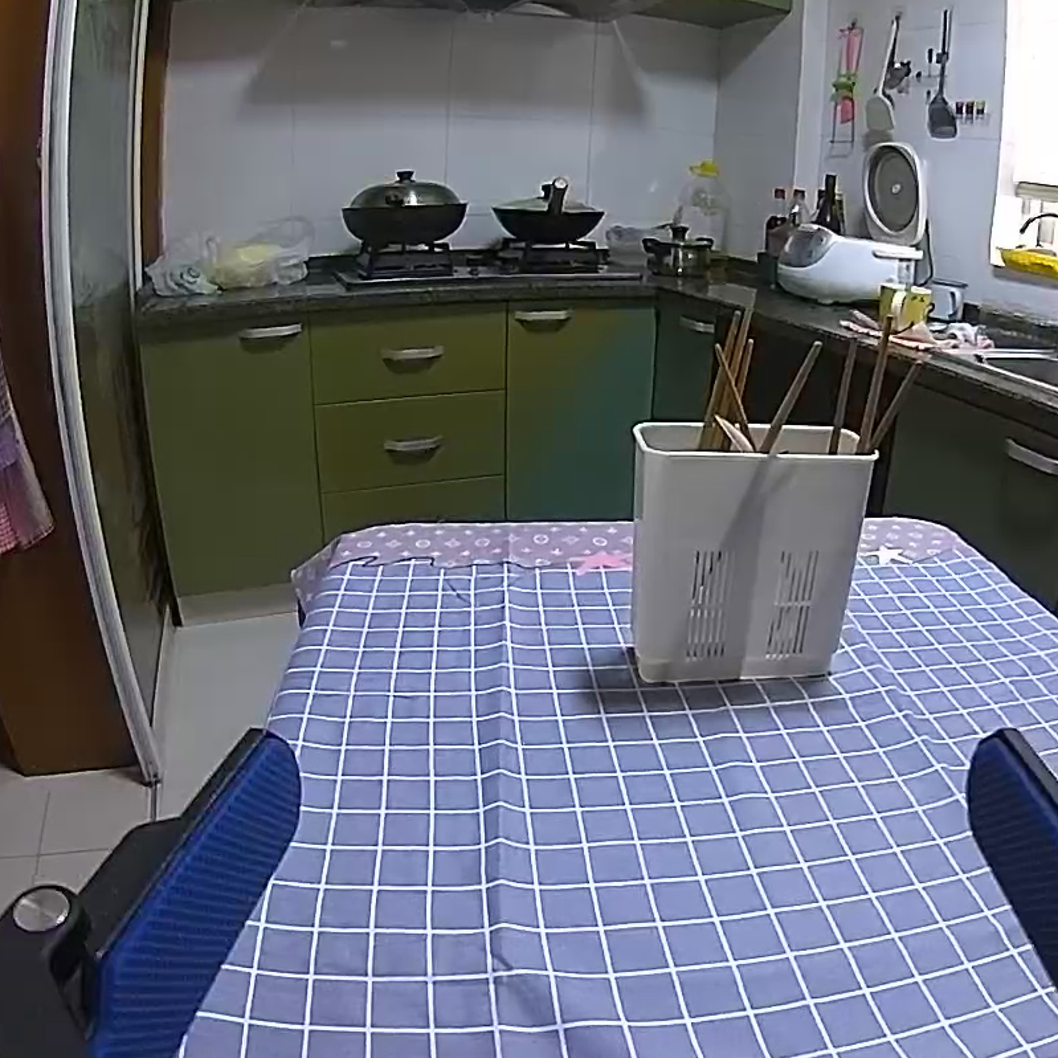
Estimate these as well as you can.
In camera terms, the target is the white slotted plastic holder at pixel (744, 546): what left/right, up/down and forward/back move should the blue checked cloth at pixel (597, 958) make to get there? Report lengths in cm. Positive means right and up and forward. [8.3, 17.3, 17.2]
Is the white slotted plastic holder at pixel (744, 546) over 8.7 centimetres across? yes
